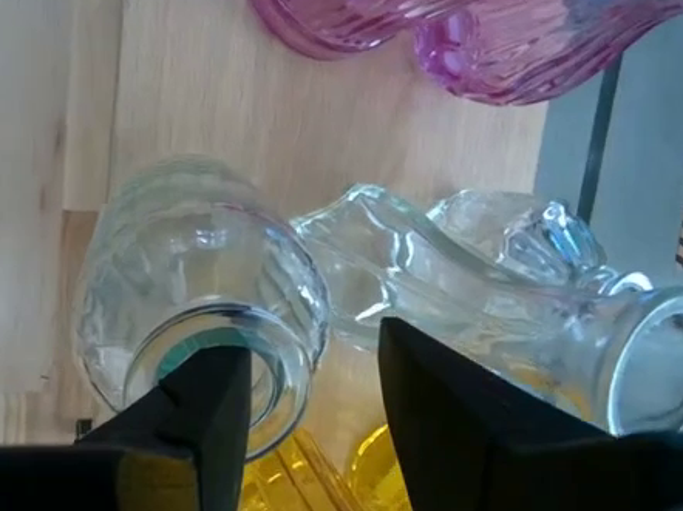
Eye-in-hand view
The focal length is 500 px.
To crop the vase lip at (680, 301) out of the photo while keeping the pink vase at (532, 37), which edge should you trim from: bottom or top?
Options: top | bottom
bottom
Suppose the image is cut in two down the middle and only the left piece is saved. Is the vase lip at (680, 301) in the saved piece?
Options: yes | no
no
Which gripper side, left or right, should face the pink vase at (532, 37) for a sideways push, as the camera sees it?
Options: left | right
right
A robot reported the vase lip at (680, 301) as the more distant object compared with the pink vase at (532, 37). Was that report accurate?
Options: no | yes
no
